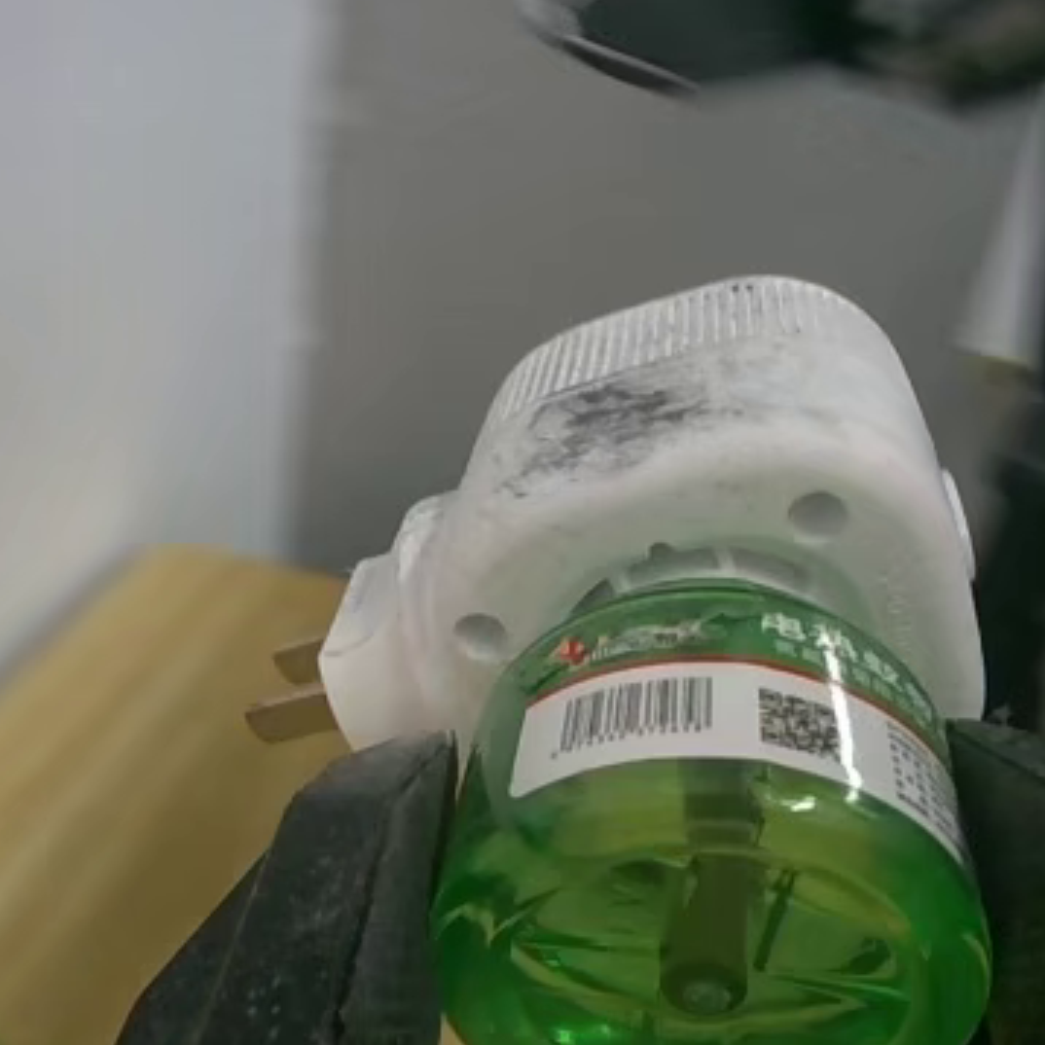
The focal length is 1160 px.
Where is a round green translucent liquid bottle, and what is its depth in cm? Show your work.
Pixel: (707, 918)
Edge pixels: (436, 909), (954, 823)
Span in the image = √((954 - 436)² + (909 - 823)²) = 525 px
Physical span ≈ 3.8 cm
Depth = focal length × physical span / span in the image = 1160 × 3.8 / 525 = 8.4 cm
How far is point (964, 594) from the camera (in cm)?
11.0
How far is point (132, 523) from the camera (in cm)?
48.8
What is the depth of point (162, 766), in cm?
44.3
